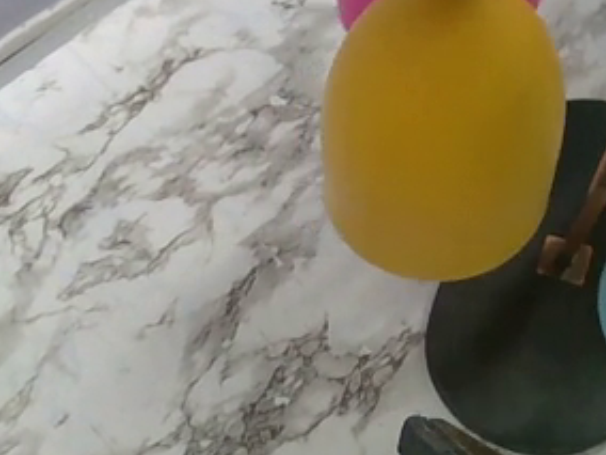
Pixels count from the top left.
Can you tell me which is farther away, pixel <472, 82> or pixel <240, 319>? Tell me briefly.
Ranking pixel <472, 82> and pixel <240, 319> by depth, the farther comes out as pixel <240, 319>.
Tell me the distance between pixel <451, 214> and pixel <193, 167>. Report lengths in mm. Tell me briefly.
Pixel <193, 167> lies at a distance from pixel <451, 214> of about 302 millimeters.
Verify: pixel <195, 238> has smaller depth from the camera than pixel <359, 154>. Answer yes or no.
No.
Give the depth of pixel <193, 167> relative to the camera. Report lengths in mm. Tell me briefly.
The distance between the lens and pixel <193, 167> is 547 millimeters.
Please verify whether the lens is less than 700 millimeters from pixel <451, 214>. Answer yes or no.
Yes.
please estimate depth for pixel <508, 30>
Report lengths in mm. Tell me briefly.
Pixel <508, 30> has a depth from the camera of 239 millimeters.
